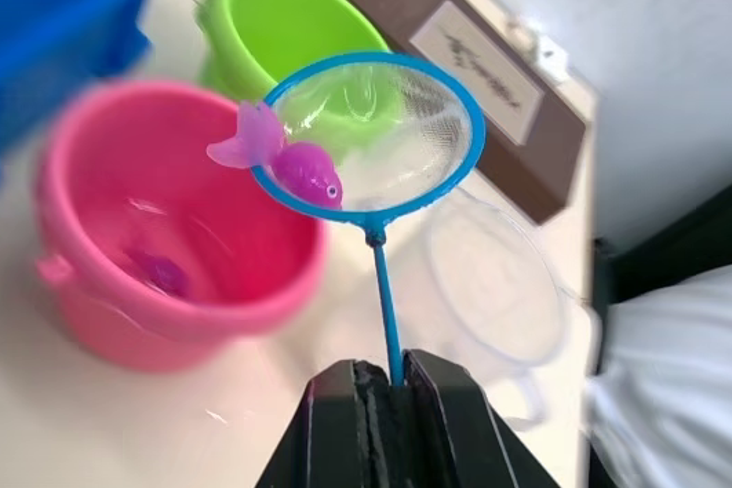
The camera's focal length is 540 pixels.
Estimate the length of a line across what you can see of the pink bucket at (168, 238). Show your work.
True span ≈ 10.5 cm
Edge pixels: (72, 107), (239, 335)
Span in the image = √((239 - 72)² + (335 - 107)²) = 283 px
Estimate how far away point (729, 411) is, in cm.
63.8
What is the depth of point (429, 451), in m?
0.068
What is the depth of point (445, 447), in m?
0.064
